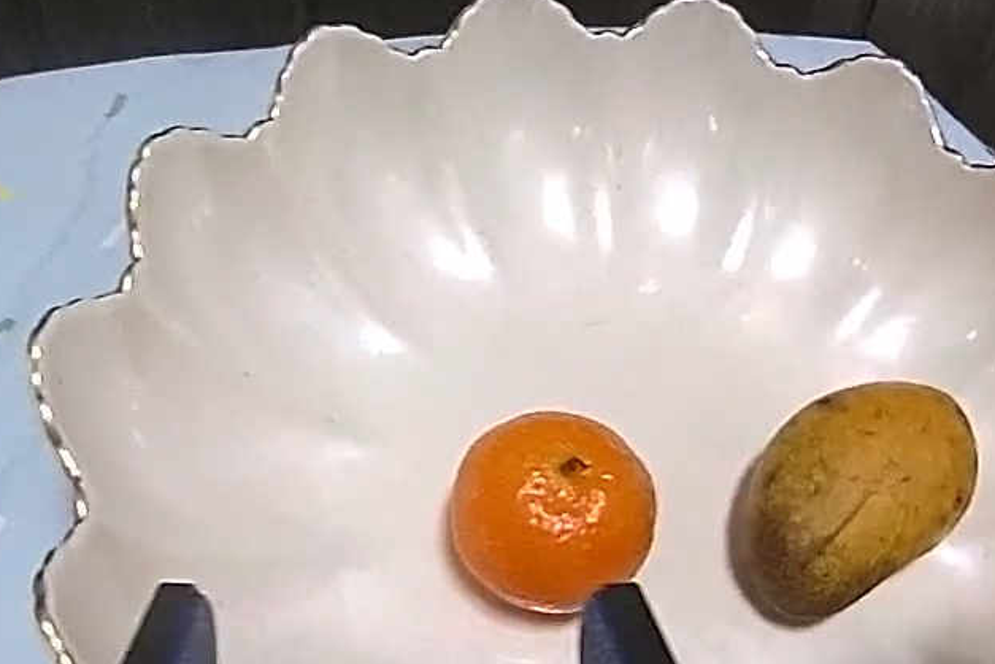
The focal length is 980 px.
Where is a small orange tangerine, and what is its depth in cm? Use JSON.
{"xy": [553, 501], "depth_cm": 20.3}
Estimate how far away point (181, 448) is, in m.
0.217
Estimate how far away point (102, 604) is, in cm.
16.7
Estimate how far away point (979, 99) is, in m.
0.405
